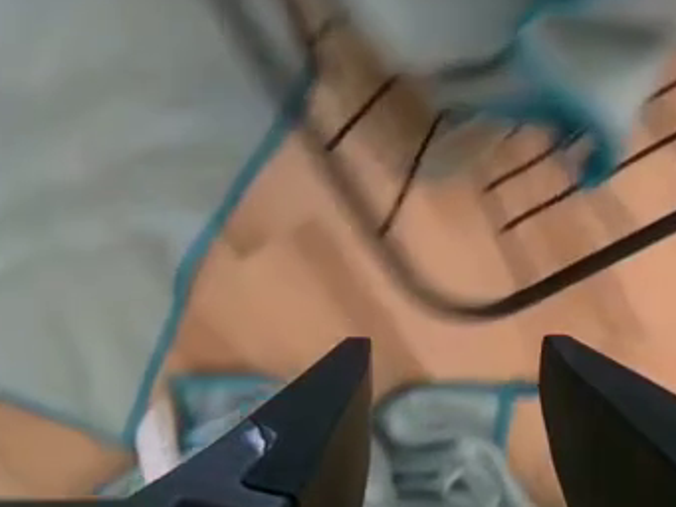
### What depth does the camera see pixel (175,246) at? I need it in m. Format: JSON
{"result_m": 0.305}

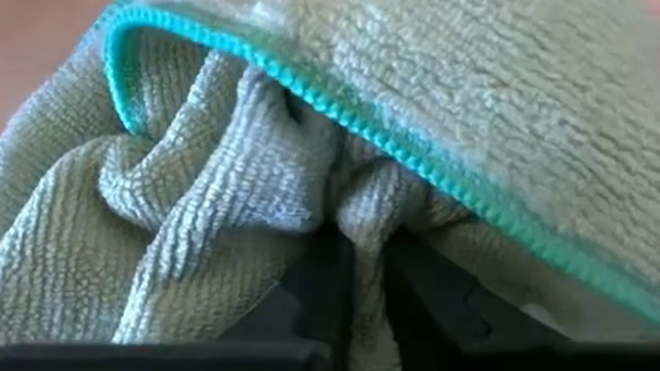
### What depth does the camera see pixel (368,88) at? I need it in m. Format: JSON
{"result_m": 0.080}

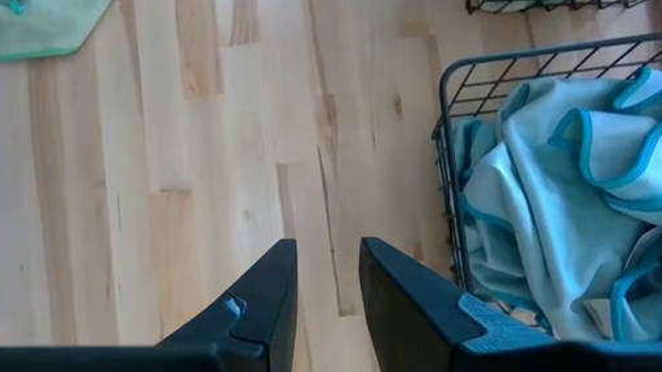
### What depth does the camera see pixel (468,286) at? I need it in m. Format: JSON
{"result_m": 0.298}

